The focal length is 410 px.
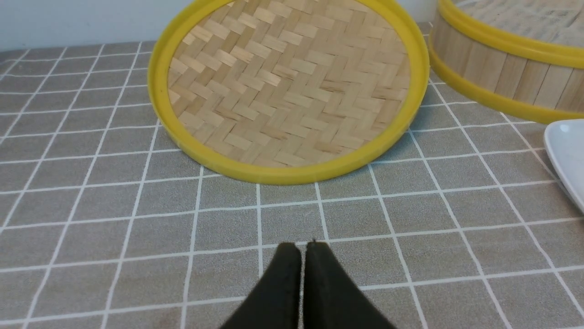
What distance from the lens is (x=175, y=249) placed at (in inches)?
11.28

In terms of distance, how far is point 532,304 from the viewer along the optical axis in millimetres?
252

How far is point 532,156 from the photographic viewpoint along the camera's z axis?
0.354m

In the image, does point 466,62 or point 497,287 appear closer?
point 497,287

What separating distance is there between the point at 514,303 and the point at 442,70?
27.0 centimetres

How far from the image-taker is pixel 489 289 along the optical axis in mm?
260

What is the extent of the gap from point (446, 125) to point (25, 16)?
511 mm

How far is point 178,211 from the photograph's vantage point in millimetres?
312

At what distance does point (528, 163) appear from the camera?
34.7 cm

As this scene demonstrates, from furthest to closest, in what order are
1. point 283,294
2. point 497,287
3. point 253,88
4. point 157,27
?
point 157,27
point 253,88
point 497,287
point 283,294

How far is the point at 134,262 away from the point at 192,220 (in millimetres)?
49

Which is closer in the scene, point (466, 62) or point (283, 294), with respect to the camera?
point (283, 294)

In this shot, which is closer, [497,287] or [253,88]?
[497,287]

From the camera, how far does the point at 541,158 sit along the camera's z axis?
13.88 inches

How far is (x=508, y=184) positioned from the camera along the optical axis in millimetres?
329

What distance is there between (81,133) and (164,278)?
19.8 cm

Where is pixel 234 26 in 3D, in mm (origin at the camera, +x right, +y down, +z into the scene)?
(-61, -147, 425)

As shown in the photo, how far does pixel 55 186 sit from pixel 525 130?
41.2 centimetres

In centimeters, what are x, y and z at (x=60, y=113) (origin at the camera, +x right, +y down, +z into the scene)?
(-23.5, -5.7, 41.8)

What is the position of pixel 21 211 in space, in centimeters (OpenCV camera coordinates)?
(-20.7, 3.2, 31.5)

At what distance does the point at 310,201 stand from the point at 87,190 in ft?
0.586

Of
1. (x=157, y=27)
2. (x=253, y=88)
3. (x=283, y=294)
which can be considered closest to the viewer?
(x=283, y=294)

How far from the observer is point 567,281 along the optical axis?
26.4 cm
